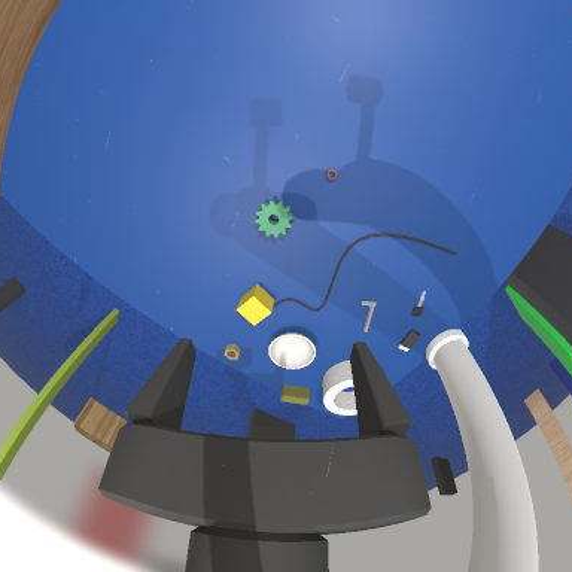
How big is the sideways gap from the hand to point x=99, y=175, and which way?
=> 29.9 cm to the left.
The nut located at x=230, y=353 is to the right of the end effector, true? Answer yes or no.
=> No.
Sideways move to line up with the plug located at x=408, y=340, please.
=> 22.6 cm to the right.
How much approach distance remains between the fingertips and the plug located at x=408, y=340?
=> 19.9 cm.
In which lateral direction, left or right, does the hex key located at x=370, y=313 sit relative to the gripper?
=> Right.
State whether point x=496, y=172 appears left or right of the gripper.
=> Right.
